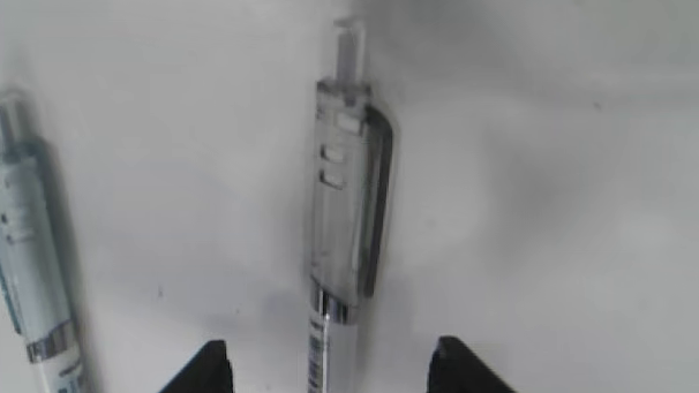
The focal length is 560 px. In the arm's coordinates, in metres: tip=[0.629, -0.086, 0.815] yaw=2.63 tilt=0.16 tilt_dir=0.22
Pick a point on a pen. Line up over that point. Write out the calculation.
Pen: at (340, 329)
Where the gripper would land: (331, 324)
Error right in the image ≈ 0.002 m
Error up in the image ≈ -0.002 m
Image right, in the arm's axes = (cos(yaw), sin(yaw)) = (cos(2.63), sin(2.63)) = (-0.872, 0.490)
Image up, in the arm's axes = (-sin(yaw), cos(yaw)) = (-0.490, -0.872)
Move = error right · image right + error up · image up = 0.002 · (-0.872, 0.490) + (-0.002) · (-0.490, -0.872) = (-0.001, 0.003) m
Target = tip + move = (0.629, -0.086) + (-0.001, 0.003) = (0.628, -0.083) m
Length of the move = √((-0.001)² + 0.003²) = 0.003 m
Lined up already (within 0.02 m)? 0.003 < 0.02, so yes
